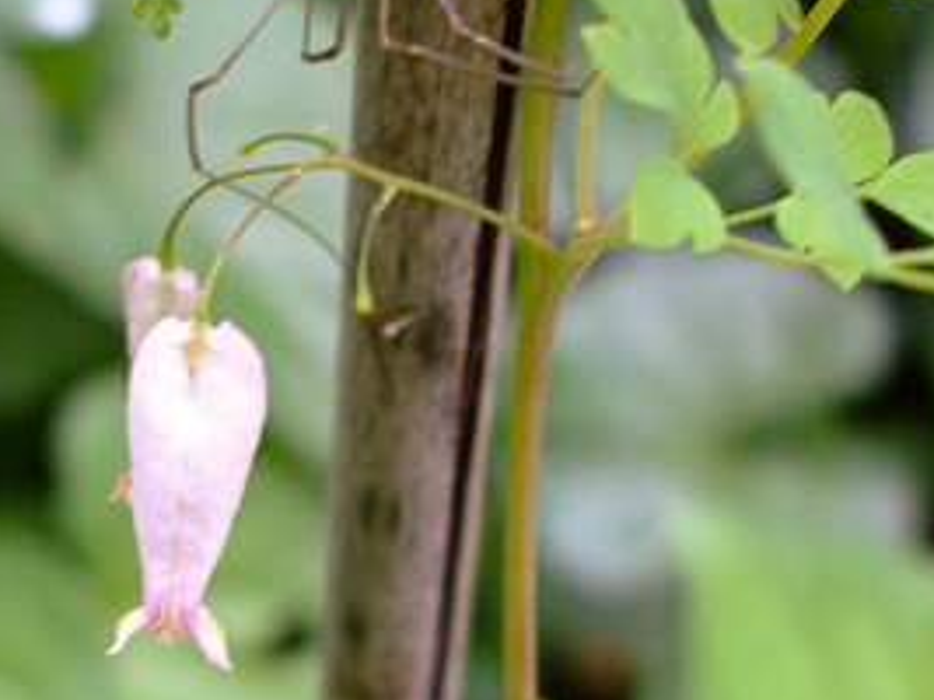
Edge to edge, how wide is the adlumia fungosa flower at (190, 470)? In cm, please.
0.6 centimetres

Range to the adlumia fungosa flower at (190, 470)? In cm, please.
11.9 centimetres

